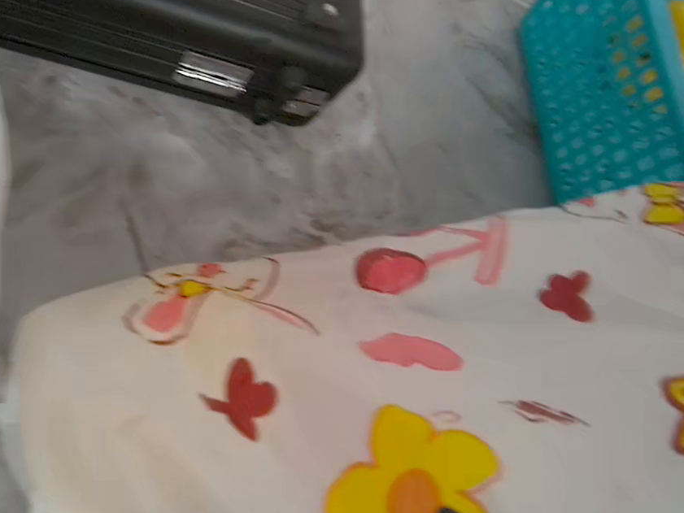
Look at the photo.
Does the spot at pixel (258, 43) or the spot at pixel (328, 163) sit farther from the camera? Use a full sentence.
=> Between the spot at pixel (258, 43) and the spot at pixel (328, 163), the greater distance from the camera belongs to the spot at pixel (328, 163).
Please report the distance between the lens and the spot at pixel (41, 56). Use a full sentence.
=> Seen from the camera, the spot at pixel (41, 56) lies at a depth of 22.4 cm.
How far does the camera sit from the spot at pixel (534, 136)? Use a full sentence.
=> The depth of the spot at pixel (534, 136) is 41.4 cm.
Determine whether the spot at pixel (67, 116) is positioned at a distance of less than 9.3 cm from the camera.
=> nope
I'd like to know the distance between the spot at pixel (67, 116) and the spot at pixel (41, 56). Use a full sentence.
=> Going straight from the spot at pixel (67, 116) to the spot at pixel (41, 56) covers 2.8 cm.
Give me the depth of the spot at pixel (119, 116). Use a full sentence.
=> The spot at pixel (119, 116) sits 24.5 cm from the camera.
